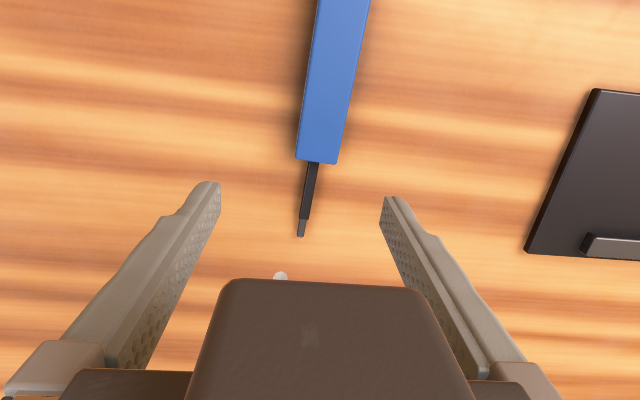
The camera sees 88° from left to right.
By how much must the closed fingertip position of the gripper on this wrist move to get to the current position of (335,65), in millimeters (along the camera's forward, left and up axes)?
(23, -18, 80)

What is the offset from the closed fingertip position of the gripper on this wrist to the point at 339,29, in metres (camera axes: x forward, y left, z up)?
(0.015, -0.019, 0.096)

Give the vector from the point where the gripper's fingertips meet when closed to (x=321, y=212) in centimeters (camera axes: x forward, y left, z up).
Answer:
(8.5, -1.0, -0.7)

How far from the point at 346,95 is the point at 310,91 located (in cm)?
2.2

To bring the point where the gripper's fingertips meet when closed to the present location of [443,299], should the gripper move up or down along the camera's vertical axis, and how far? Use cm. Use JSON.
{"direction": "down", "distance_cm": 2.8}

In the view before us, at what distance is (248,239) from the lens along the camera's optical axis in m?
0.260

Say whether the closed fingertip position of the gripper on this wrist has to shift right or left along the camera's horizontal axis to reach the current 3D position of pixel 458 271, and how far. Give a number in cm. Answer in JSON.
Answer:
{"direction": "right", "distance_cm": 5.6}

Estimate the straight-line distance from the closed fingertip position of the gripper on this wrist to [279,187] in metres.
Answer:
0.078

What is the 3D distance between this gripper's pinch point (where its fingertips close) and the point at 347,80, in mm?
81

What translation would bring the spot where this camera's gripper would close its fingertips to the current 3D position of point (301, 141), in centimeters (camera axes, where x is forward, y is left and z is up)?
(4.0, 0.3, 3.9)

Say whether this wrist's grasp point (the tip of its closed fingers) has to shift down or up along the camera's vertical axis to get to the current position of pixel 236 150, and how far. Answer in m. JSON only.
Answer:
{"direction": "up", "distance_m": 0.036}

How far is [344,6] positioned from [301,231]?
0.151 metres

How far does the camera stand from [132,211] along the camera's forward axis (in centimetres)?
24.5

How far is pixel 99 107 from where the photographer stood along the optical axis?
0.699ft

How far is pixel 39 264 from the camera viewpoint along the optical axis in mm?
260

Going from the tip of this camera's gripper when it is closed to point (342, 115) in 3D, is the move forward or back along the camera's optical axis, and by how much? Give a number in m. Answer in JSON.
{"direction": "forward", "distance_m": 0.035}

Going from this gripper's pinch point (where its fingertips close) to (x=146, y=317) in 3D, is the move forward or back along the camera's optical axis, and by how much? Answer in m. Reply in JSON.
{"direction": "back", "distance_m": 0.084}

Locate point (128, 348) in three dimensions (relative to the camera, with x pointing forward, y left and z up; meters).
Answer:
(0.075, 0.043, -0.034)

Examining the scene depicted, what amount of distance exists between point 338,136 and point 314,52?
5.0cm

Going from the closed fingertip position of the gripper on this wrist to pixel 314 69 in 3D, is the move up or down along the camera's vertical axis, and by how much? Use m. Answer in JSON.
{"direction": "up", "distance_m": 0.077}
